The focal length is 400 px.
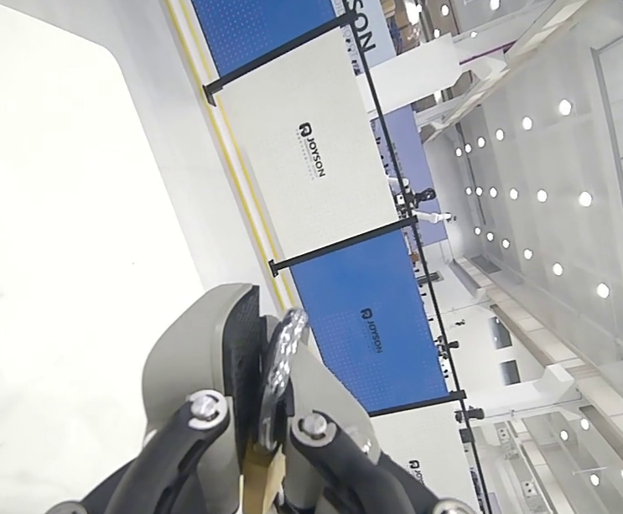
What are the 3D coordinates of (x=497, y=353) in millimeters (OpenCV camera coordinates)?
(4327, 2231, 9404)

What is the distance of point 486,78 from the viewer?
894.4 cm

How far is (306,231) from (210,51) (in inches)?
57.87

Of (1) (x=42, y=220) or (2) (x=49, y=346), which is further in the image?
(1) (x=42, y=220)

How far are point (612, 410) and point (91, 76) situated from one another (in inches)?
395.87

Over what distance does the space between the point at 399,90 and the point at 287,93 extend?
236.57 inches

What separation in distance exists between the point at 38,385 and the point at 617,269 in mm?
9709

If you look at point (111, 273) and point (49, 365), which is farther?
point (111, 273)

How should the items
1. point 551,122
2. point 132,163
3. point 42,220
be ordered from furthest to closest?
point 551,122, point 132,163, point 42,220

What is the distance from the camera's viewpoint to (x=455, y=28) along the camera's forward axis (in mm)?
9720

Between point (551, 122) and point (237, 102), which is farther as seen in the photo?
point (551, 122)

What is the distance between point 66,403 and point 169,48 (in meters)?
2.95

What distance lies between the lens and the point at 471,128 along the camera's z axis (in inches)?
402.92

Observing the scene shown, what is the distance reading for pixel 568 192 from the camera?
8.70 metres

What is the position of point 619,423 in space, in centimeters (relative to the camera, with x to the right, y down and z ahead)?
(592.1, 313.4, 752.5)

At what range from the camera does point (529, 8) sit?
7845 mm

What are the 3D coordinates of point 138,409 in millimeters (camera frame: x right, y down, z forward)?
(-224, 195, 476)

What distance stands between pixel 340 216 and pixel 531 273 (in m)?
8.69

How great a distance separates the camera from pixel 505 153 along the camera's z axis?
10117mm

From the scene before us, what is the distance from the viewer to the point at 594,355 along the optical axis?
8482 millimetres

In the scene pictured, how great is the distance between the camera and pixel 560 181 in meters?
8.85

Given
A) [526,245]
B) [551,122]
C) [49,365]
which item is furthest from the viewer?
[526,245]

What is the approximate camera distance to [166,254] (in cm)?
65.7
